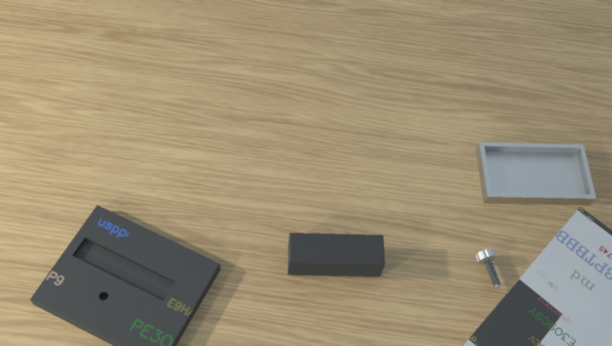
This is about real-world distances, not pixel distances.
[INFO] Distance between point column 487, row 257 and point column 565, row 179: 10.4 centimetres
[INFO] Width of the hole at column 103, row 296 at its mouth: 0.6 centimetres
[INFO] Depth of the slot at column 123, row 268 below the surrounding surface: 0.5 centimetres
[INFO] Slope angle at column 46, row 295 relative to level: 0°
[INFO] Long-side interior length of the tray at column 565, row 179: 7.8 centimetres
